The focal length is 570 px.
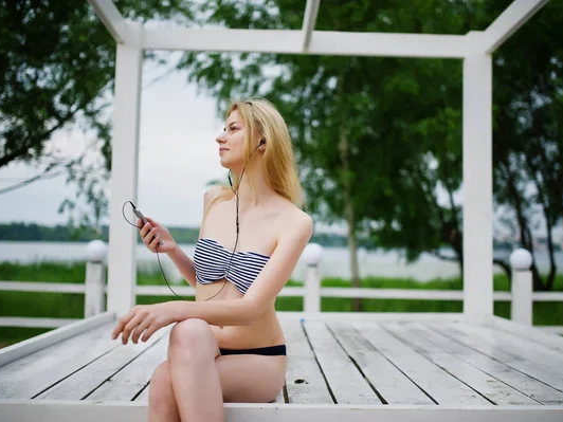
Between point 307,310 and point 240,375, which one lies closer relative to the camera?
point 240,375

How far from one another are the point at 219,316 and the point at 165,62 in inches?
238

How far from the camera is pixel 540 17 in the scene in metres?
4.96

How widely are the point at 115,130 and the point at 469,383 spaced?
3.14 m

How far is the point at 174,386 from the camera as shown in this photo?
1558 mm

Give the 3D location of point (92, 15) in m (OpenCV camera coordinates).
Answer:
(-1.69, -1.75, 5.09)

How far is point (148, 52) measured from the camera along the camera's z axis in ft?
22.3

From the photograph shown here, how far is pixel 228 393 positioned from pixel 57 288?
3708 millimetres

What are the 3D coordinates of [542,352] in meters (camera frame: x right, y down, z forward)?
(1.52, 0.82, 3.28)

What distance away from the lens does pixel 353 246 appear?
8.13 m

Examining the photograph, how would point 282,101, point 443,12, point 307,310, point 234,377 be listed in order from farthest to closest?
point 282,101 → point 443,12 → point 307,310 → point 234,377

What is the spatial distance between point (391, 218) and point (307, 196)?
4.05ft

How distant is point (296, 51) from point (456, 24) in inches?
97.2

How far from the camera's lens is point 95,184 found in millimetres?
6266

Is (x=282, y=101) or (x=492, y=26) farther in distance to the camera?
(x=282, y=101)

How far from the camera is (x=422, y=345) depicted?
350 cm

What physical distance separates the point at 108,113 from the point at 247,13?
210 centimetres

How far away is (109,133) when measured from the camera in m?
6.33

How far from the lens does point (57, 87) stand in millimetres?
5352

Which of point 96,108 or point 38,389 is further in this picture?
point 96,108

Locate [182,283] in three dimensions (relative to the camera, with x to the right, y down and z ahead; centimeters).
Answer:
(-129, 95, 738)

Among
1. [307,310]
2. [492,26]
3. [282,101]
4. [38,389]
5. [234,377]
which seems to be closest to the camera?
[234,377]

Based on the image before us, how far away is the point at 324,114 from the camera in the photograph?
8010 mm
